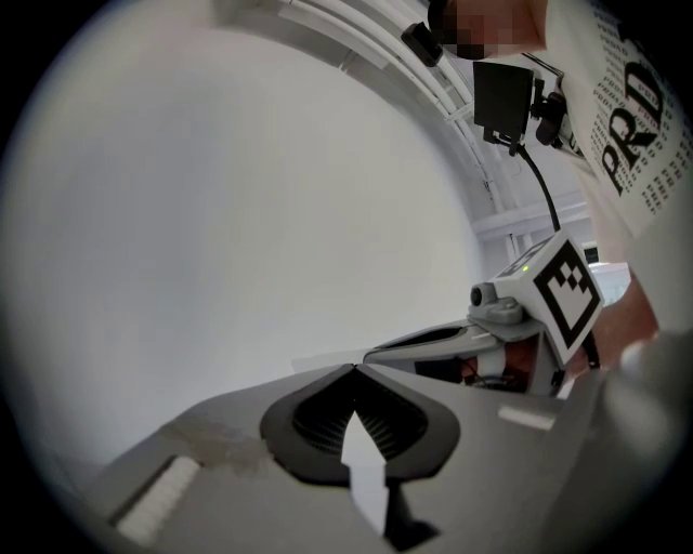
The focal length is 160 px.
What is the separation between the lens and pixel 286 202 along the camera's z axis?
16.61 inches

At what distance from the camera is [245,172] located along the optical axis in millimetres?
359

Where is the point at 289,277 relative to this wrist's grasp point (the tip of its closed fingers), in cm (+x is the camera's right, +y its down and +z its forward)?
(-16.0, -5.6, 29.8)

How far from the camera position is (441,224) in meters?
0.983

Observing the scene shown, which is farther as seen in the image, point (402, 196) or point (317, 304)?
point (402, 196)

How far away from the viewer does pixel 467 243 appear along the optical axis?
4.201 feet

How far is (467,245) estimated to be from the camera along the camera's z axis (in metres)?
1.268

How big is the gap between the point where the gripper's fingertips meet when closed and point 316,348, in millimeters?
357

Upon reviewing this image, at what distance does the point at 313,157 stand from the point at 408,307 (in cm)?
69.3

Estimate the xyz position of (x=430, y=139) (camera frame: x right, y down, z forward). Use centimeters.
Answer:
(83.9, -142.8, 125.7)

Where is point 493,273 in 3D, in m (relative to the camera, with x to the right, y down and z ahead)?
(1.746, -0.063, 1.585)

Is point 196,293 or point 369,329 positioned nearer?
point 196,293

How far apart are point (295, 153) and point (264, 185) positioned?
0.584 ft

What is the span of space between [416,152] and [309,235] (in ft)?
3.777

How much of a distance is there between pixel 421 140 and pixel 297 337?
1.735 meters

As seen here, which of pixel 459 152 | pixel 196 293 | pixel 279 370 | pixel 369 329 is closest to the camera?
pixel 196 293

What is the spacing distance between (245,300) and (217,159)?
394mm

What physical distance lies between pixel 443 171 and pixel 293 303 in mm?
1685

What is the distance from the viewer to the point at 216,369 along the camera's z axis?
0.920 ft

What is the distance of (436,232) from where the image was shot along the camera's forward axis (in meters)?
0.924

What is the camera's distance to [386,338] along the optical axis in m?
0.574

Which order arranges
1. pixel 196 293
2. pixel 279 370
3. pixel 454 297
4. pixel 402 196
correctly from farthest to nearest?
pixel 454 297, pixel 402 196, pixel 279 370, pixel 196 293

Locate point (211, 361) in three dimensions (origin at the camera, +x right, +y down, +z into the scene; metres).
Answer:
(-0.306, 0.188, 0.278)

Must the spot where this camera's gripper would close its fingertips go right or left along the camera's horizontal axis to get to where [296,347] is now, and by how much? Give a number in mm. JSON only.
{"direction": "left", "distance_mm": 143}

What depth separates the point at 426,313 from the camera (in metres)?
0.744

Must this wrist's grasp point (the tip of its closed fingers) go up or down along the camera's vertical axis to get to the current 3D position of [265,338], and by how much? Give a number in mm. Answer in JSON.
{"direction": "down", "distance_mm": 91}

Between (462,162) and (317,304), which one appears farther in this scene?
(462,162)
